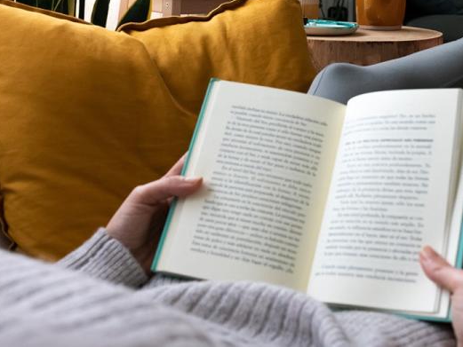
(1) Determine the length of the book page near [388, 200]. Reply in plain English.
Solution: Around 0.2 m, longest side.
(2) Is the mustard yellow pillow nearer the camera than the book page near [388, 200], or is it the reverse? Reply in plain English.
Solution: The book page, by the look of it.
